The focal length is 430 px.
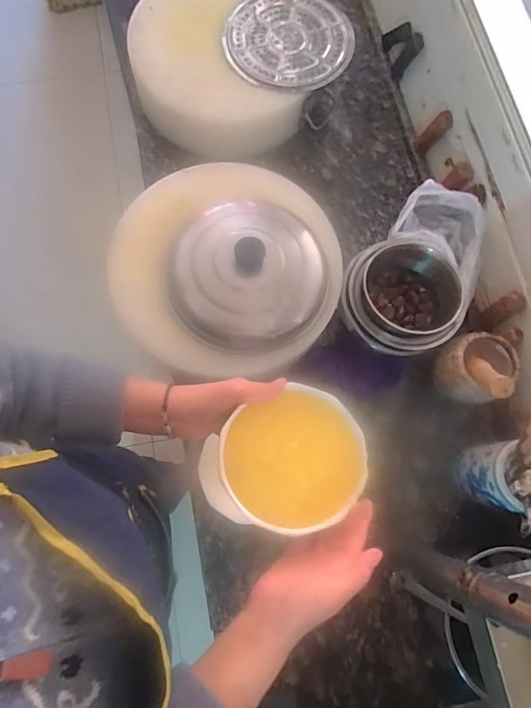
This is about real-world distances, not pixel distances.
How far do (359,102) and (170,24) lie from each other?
1.323 ft

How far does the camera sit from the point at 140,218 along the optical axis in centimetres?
71.9

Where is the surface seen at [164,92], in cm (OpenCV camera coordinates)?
(-19.6, -50.0, 82.3)

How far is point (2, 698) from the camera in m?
0.202

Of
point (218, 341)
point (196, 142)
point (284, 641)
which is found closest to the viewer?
point (284, 641)

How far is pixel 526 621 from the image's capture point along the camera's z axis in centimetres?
32.1

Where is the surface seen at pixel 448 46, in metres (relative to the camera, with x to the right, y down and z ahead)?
(0.308, -0.521, 0.766)

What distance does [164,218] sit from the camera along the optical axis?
2.346 feet

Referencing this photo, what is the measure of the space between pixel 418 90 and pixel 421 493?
0.756m

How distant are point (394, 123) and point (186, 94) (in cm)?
43.0

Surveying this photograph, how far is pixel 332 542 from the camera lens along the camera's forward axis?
0.441 metres

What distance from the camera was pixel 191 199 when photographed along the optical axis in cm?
72.1

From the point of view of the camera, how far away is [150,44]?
0.833 meters

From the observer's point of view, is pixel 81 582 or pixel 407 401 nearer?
pixel 81 582

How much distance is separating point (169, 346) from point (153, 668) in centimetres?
48.9

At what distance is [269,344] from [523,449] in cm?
35.6

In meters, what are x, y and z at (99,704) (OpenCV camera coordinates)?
(-0.101, 0.211, 0.247)

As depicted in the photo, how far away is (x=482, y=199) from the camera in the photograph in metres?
0.731

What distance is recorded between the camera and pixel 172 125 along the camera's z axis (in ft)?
2.757

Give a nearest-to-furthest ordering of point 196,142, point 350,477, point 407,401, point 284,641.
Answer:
1. point 284,641
2. point 350,477
3. point 407,401
4. point 196,142

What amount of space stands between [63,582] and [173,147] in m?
0.825

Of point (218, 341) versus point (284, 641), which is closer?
point (284, 641)

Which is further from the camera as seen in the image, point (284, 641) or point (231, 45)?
point (231, 45)
